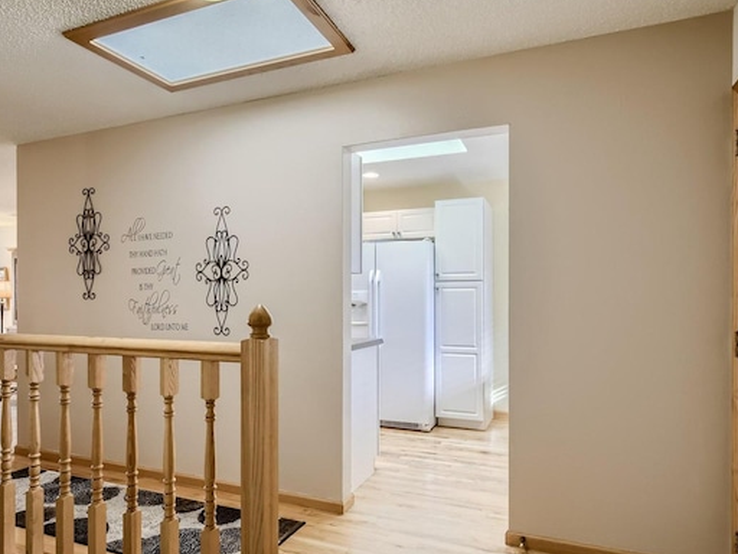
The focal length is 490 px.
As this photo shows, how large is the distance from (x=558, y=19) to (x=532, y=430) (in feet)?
6.08

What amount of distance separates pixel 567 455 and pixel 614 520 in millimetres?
335

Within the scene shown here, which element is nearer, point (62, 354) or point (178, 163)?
point (62, 354)

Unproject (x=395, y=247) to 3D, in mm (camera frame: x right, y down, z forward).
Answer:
(257, -275, 4702)

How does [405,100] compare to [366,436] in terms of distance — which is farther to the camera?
[366,436]

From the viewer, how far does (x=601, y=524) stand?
85.5 inches

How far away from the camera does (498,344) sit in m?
5.02

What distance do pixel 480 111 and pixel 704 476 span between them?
1939mm

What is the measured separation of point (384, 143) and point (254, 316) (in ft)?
5.22

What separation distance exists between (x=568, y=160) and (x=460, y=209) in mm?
2373

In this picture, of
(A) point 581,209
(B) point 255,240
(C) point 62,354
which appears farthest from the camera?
(B) point 255,240

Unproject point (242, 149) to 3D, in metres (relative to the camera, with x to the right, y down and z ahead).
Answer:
(-0.77, -0.78, 3.07)

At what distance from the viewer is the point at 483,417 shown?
4.51 metres

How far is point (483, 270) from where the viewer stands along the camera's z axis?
4619 millimetres

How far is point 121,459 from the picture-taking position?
338cm

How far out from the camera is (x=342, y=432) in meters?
2.74

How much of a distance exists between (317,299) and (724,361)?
6.45ft

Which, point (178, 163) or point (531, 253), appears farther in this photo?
point (178, 163)

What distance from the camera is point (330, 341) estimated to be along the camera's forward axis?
9.12 ft

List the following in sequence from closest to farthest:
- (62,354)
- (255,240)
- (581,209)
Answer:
(62,354) < (581,209) < (255,240)

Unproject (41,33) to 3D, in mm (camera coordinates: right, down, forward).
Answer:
(-1457, -1075, 2267)

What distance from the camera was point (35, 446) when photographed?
5.88ft

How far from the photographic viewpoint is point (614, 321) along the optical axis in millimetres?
2198
